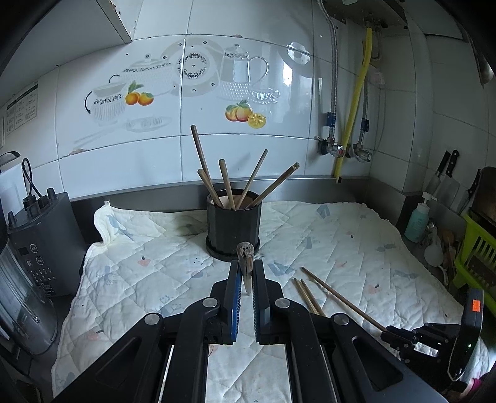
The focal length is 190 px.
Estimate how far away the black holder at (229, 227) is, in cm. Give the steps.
True size ≈ 9.8 cm
Edge pixels: (207, 227), (259, 229)
Apparent size = √((259 − 207)² + (229 − 227)²) = 52 px
Distance from the camera = focal length × true size ÷ apparent size = 190 × 9.8 ÷ 52 = 35.8 cm
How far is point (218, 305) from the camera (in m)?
0.078
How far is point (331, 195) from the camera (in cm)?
56.1
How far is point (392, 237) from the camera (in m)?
0.431
